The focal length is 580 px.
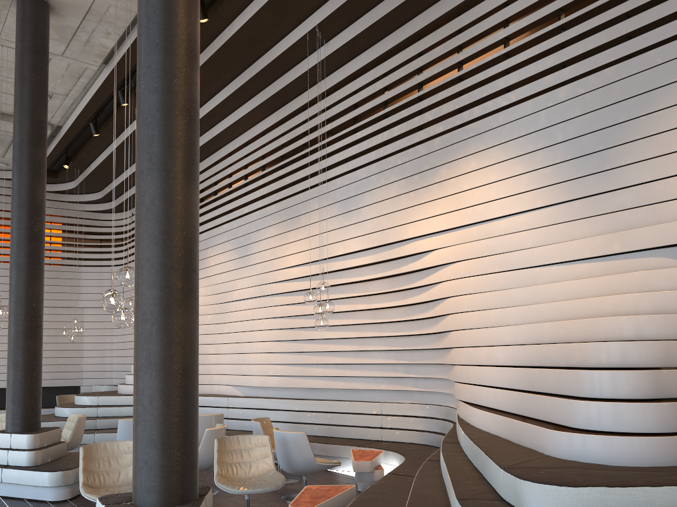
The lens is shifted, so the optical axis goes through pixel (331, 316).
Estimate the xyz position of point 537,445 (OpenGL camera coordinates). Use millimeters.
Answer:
(1329, -832, -3760)

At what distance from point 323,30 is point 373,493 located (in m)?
5.56

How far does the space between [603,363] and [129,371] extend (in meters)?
13.0

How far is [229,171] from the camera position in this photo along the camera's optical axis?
10.5 m

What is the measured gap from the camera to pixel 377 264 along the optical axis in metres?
7.28

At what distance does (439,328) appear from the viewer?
257 inches

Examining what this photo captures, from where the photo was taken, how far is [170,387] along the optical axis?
10.9 ft

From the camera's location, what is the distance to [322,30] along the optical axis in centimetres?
722

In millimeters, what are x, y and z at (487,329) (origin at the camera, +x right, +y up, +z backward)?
(1473, -126, -5508)

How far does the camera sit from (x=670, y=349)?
3740mm

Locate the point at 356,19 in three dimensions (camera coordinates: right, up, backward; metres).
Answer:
(0.29, 3.58, -7.01)

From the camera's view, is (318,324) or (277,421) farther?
(277,421)

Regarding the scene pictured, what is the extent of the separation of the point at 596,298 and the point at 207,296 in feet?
24.8

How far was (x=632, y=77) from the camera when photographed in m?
4.70

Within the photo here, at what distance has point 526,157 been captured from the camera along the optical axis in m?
5.46

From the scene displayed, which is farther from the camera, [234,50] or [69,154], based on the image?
[69,154]

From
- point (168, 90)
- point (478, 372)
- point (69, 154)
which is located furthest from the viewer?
point (69, 154)

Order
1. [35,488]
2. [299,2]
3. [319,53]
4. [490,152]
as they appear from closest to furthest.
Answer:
[490,152] → [35,488] → [299,2] → [319,53]

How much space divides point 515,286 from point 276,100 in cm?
510

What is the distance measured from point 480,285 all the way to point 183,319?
3412mm

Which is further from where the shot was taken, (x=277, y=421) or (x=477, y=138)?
(x=277, y=421)

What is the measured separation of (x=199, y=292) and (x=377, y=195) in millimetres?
5022

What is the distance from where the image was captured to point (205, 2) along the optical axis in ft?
24.4
